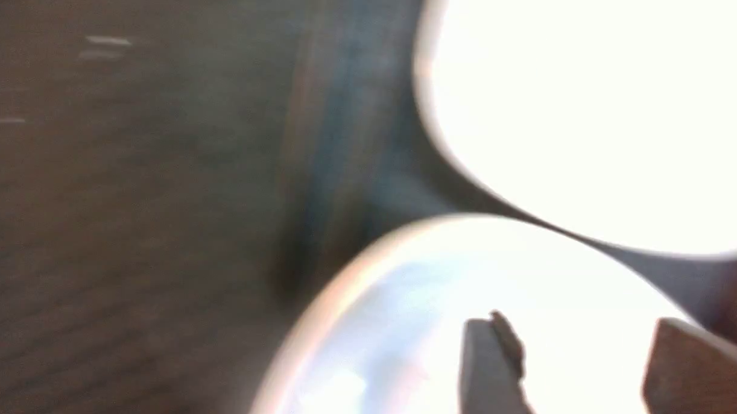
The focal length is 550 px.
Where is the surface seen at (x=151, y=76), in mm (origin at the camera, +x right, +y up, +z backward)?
(-72, 44, -185)

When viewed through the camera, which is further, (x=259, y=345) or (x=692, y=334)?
(x=259, y=345)

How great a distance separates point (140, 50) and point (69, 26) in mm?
25

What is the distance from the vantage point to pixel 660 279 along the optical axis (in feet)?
0.62

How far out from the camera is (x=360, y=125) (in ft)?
0.61

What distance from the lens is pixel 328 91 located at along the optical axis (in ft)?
0.60

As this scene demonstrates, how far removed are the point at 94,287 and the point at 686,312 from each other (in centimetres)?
20.6

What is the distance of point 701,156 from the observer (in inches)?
6.97

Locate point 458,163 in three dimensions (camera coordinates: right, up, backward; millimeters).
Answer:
(30, 15, -186)

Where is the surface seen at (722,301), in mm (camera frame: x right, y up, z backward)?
(123, -33, -189)

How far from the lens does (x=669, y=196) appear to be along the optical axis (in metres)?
0.17

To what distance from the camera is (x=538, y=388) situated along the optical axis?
0.19 m

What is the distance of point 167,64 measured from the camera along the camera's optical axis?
0.18m

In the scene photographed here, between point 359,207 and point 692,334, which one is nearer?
point 692,334

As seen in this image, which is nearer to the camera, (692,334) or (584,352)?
(692,334)

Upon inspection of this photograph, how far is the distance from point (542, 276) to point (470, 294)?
0.02 meters

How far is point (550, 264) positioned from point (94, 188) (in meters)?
0.15

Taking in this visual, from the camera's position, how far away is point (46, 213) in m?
0.19

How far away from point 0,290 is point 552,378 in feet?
0.64

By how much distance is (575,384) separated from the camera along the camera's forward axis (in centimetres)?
18.8

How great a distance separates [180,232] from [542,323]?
12.6cm
